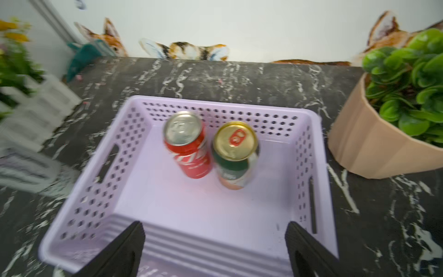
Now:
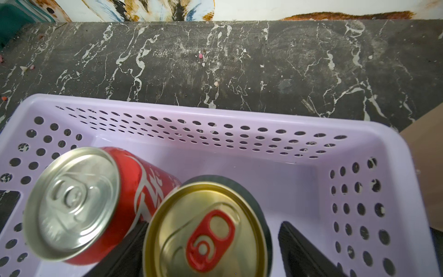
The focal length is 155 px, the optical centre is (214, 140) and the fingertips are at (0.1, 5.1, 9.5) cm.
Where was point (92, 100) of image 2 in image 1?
[168, 99]
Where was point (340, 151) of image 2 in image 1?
[297, 128]
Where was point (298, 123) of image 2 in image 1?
[274, 109]
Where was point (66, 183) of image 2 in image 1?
[178, 123]
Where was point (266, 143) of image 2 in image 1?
[260, 125]
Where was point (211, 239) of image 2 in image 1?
[238, 137]
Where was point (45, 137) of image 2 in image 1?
[133, 119]
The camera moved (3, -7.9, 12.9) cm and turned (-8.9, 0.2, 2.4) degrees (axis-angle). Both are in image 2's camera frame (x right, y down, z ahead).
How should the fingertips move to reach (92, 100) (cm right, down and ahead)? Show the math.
Same point in image 1: (168, 99)
Lens distortion: small
Corrected for the turn = (168, 99) rotated by (8.9, -0.2, -2.4) degrees = (163, 74)
Disparity in x = 163 - 92 = 71 px
Pixels from centre = 163 - 214 = -51 px
Depth = (focal length · move right - pixels from centre · move ahead) / disparity = (155 · 3 - (-51) · 12.9) / 71 = (465 - (-657.9)) / 71 = 1122.9 / 71 = 15.8 cm
Right of the camera ≈ -12.4 cm
Down from the camera ≈ -3.8 cm
Offset = (right, down, depth) - fingertips = (-12.4, -3.8, 15.8) - (0.1, 5.1, 9.5) = (-12.5, -8.9, 6.3) cm
Would the fingertips close on that exact spot? no
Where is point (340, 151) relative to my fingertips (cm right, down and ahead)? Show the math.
Same point in image 1: (297, 128)
Lens distortion: small
Corrected for the turn = (297, 128) rotated by (8.9, -0.2, -2.4) degrees = (297, 100)
Disparity in y = 100 - 151 = -51 px
Pixels from centre = 100 - 140 = -40 px
Depth = (focal length · move down - pixels from centre · move ahead) / disparity = (155 · (-7.9) - (-40) · 12.9) / (-51) = (-1224.5 - (-516)) / (-51) = -708.5 / (-51) = 13.9 cm
Right of the camera = (x - centre x) · depth / focal length = (340 - 214) · 13.9 / 155 = 11.3 cm
Down from the camera = (y - centre y) · depth / focal length = (151 - 140) · 13.9 / 155 = 1.0 cm
Offset = (right, down, depth) - fingertips = (11.3, 1.0, 13.9) - (0.1, 5.1, 9.5) = (11.2, -4.1, 4.4) cm
Would the fingertips close on that exact spot? no
